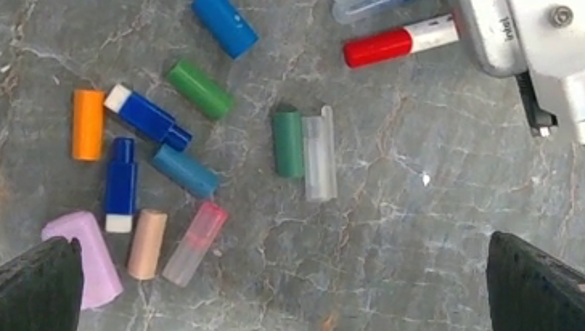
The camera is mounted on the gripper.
The spot at pixel (257, 277) sits 33.0 cm from the camera.
The spot at pixel (489, 37) sits 16.9 cm from the camera.
The spot at pixel (347, 32) sits 32.5 cm from the camera.
The spot at pixel (418, 77) sits 33.4 cm from the camera.
The spot at pixel (147, 171) sits 31.6 cm from the camera.
The spot at pixel (526, 206) sits 35.1 cm from the camera.
